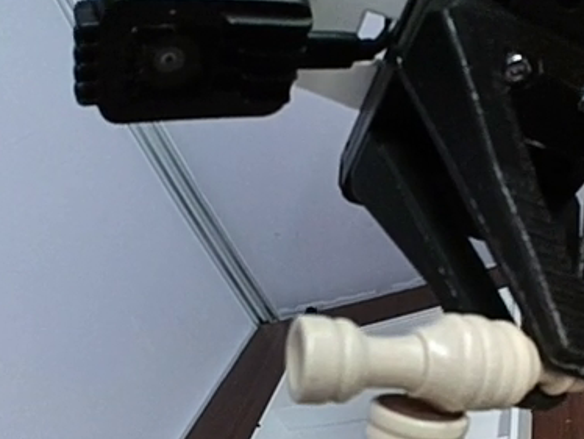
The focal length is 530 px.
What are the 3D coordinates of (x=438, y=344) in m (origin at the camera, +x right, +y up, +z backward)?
(0.022, -0.018, -0.074)

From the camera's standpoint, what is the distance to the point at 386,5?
0.434ft

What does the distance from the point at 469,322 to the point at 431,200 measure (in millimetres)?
47

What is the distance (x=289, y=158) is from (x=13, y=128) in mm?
382

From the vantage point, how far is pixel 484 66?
9.9cm

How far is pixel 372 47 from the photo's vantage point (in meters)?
0.14

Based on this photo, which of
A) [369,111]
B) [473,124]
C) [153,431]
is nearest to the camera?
[473,124]

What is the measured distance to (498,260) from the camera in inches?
3.56

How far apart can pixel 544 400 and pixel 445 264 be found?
3.7 centimetres

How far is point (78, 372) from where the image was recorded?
59.0 cm

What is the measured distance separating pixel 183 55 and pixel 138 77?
0.038 feet

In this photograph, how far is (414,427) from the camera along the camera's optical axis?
72 millimetres

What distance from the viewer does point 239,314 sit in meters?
0.84

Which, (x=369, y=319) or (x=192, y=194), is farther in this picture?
(x=192, y=194)

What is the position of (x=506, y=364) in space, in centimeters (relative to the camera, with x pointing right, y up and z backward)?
(3.3, -2.2, -7.4)

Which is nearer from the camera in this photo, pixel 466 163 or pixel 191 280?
pixel 466 163

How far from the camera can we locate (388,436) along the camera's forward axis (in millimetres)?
74

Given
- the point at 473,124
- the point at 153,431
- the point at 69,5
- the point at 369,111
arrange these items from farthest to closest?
the point at 69,5 > the point at 153,431 > the point at 369,111 > the point at 473,124

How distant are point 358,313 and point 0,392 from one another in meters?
0.47

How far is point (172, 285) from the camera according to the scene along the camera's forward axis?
0.76 metres

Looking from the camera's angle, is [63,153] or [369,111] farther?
[63,153]

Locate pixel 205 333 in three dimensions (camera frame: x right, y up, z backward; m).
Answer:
(-0.132, -0.169, -0.770)

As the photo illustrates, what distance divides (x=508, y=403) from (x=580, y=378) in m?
0.01
